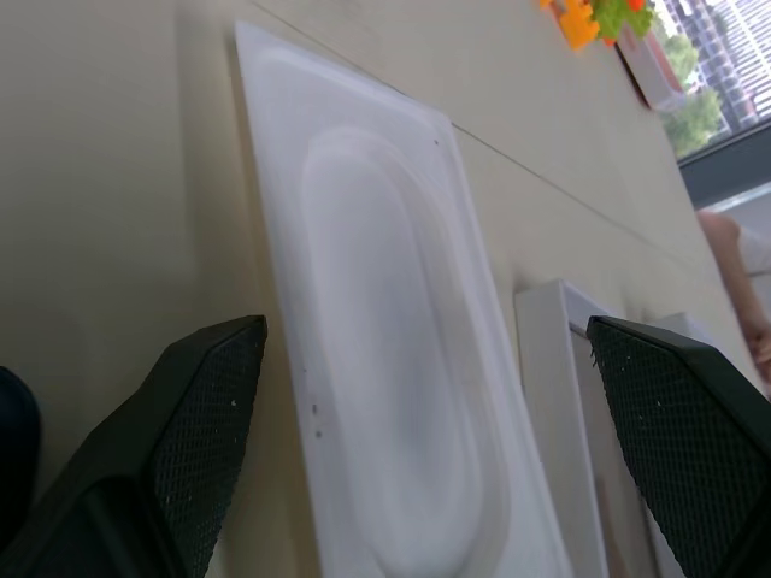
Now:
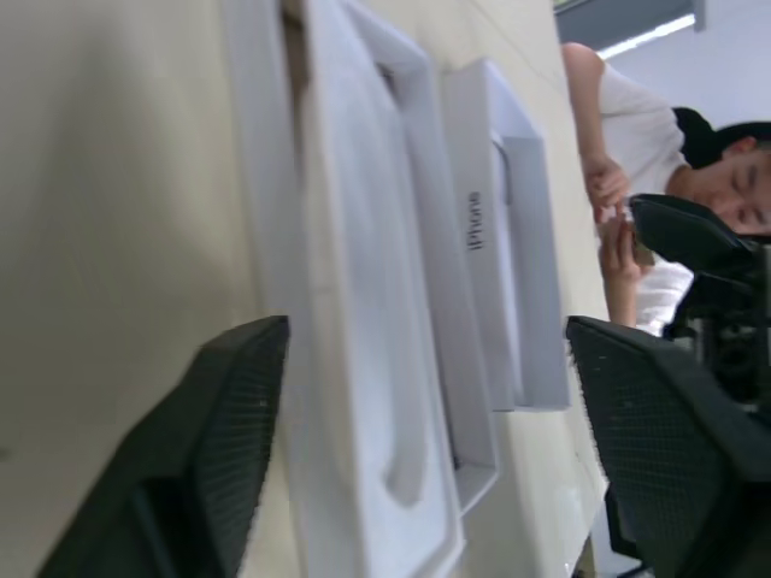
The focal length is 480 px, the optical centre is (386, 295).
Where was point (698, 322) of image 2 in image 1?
out of view
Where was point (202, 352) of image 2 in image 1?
on the gripper
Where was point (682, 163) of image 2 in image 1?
out of view
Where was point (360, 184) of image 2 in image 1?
hidden
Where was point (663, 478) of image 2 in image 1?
on the gripper
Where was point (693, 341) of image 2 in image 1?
out of view
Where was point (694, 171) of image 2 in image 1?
out of view
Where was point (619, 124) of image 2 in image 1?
out of view
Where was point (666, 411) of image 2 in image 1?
on the gripper
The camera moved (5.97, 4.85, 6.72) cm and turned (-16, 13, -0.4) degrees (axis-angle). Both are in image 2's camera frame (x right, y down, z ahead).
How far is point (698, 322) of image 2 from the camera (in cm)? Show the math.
In image 1: out of view, so can't triangulate
Depth by eye ≈ 20.7 cm
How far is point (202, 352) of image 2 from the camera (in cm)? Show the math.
In image 1: it moves with the camera, so can't triangulate
Depth by eye ≈ 7.9 cm
